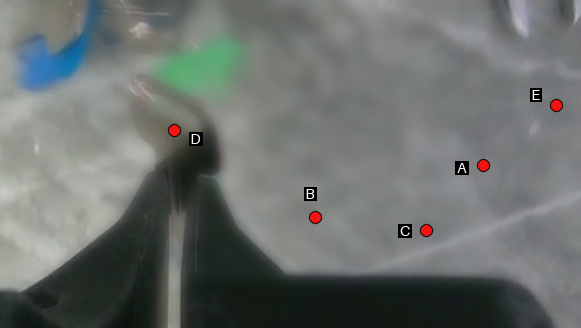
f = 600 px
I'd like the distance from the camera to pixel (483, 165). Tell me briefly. About 9.5 inches.
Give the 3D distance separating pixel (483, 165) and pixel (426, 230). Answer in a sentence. It's about 1.3 inches.
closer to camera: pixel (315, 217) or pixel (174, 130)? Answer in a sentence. That's pixel (174, 130).
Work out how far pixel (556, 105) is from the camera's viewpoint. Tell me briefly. 9.5 inches from the camera.
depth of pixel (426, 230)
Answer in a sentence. The depth is 9.7 inches.
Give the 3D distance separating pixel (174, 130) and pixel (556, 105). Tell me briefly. Looks like 6.7 inches.
